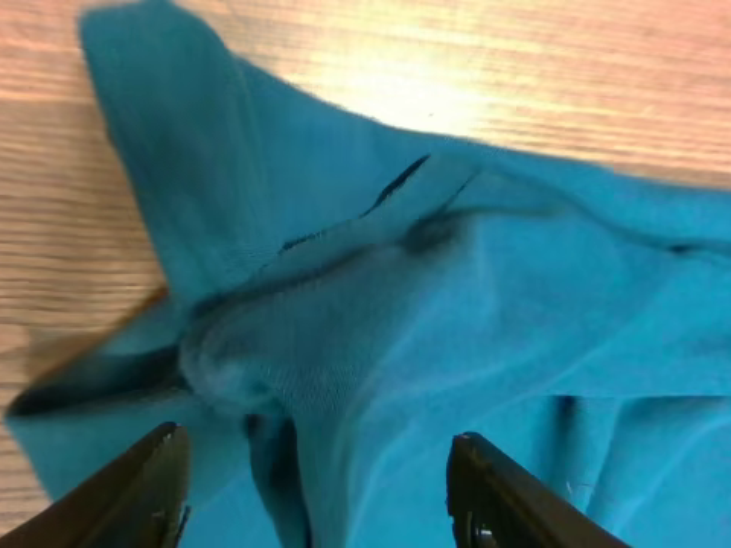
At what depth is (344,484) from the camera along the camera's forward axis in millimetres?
189

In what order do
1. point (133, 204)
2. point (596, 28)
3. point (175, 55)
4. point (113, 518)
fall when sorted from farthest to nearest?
1. point (596, 28)
2. point (133, 204)
3. point (175, 55)
4. point (113, 518)

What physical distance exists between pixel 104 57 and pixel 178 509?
156mm

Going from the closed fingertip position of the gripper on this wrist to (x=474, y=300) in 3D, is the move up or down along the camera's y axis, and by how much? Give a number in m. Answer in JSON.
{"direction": "up", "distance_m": 0.024}

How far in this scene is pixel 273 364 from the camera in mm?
176

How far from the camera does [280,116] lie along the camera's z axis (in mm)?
189

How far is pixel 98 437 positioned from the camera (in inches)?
7.01

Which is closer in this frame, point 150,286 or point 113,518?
point 113,518

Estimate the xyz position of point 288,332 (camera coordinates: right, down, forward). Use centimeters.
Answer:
(-2.8, 2.1, 17.9)

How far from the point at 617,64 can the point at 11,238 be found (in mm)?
270

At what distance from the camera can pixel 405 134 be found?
21.0cm

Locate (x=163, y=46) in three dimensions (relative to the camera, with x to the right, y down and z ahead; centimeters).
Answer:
(-7.1, -8.0, 16.8)

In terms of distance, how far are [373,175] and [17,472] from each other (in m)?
0.195

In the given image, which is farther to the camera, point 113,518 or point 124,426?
point 124,426

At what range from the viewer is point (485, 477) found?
0.253 ft

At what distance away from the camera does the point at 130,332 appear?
19.5 cm

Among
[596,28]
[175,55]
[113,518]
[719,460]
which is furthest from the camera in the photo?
[719,460]

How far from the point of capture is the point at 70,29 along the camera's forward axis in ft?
0.580

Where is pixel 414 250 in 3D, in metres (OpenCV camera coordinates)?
(0.019, -0.009, 0.194)

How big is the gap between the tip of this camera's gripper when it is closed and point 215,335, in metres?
0.096

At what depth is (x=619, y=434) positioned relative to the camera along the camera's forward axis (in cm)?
26.2

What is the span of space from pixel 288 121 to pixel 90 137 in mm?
78

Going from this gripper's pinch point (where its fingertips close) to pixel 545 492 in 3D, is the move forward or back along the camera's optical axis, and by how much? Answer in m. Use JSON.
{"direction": "back", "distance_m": 0.024}

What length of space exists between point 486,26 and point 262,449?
0.201 m

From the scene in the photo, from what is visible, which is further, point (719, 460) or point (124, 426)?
point (719, 460)

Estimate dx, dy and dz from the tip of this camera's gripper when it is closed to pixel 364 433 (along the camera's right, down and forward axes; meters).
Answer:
(0.009, 0.025, 0.090)

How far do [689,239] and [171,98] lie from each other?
0.765 ft
